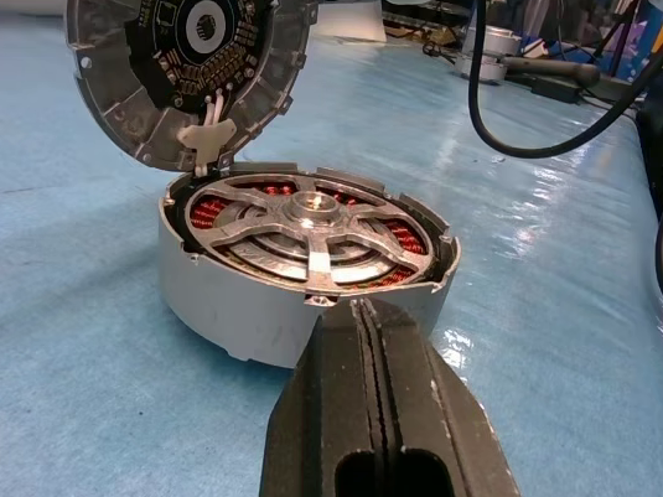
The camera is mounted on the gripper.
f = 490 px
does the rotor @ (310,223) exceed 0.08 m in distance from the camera yes
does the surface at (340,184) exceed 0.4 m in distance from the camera no
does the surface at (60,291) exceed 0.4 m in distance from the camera no
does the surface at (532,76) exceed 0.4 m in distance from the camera yes
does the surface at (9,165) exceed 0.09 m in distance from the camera yes
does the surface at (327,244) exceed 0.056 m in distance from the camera yes
